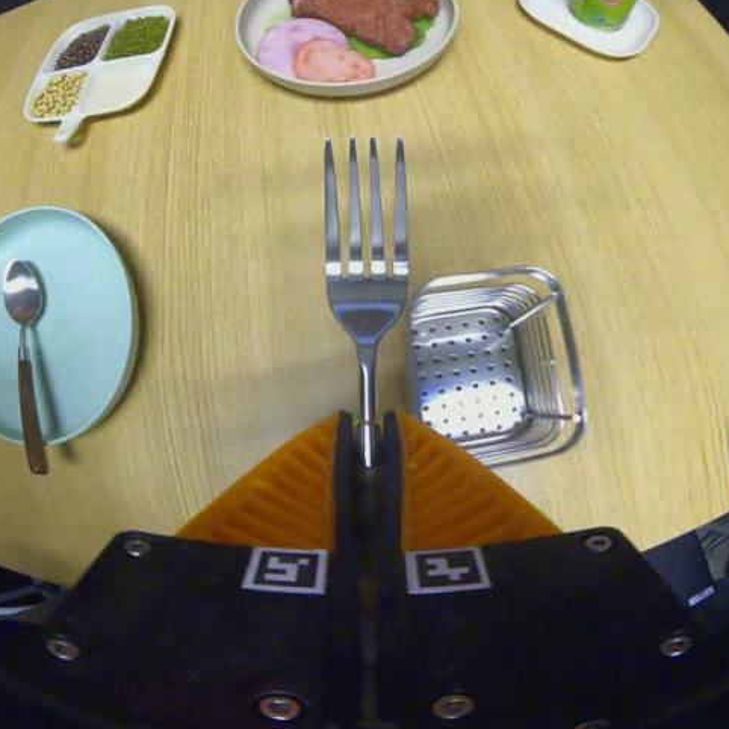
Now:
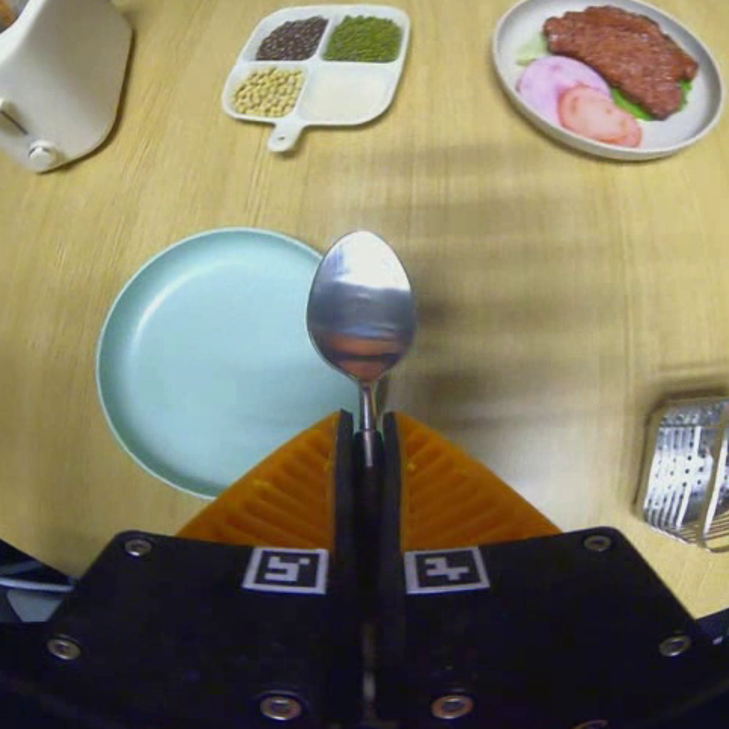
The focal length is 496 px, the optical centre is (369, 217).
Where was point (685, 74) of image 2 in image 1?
[425, 13]
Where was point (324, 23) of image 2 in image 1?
[108, 29]
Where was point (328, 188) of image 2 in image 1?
[105, 166]
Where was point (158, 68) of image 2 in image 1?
out of view
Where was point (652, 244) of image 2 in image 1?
[388, 166]
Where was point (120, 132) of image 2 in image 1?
out of view
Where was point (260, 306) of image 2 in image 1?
[54, 273]
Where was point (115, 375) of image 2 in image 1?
out of view
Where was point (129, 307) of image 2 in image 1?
out of view
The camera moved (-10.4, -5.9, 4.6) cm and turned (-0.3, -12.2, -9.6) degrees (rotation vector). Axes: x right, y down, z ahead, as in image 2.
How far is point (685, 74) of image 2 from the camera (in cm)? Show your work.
Match in image 1: (425, 13)
Lens distortion: too large to triangulate
Depth by eye ≈ 35.3 cm
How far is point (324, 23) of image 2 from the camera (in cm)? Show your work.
Match in image 1: (108, 29)
Lens distortion: too large to triangulate
Depth by eye ≈ 48.6 cm
